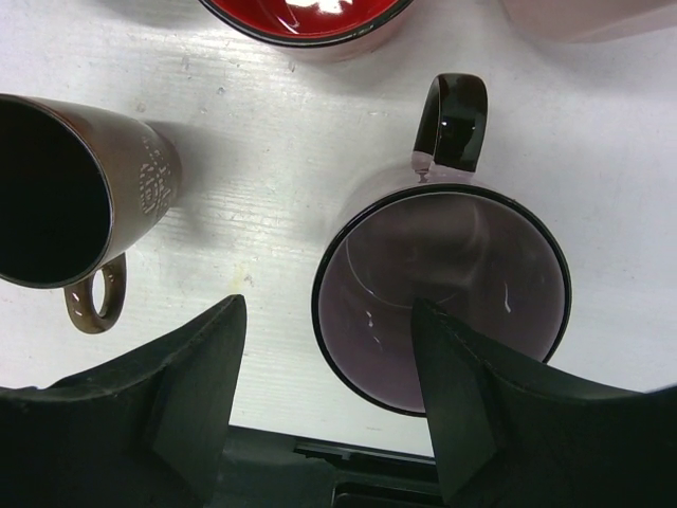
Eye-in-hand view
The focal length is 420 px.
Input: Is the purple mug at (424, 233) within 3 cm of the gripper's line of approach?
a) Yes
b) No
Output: b
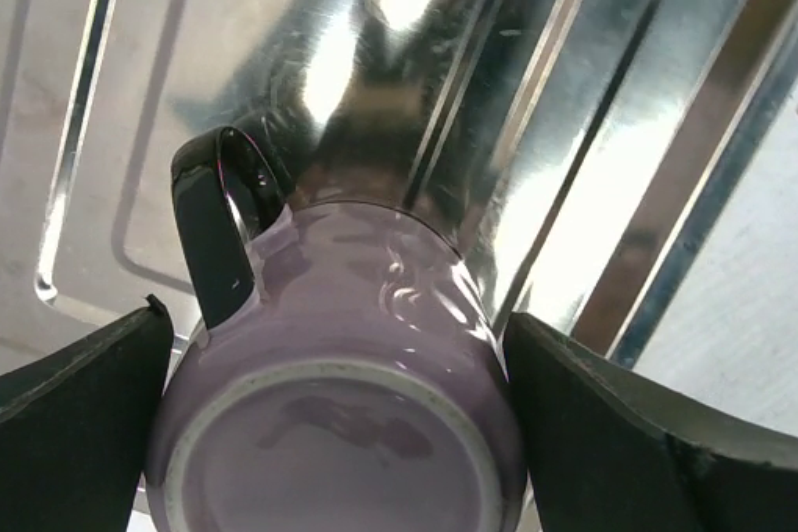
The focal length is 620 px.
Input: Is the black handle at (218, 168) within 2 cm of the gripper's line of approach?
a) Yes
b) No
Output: b
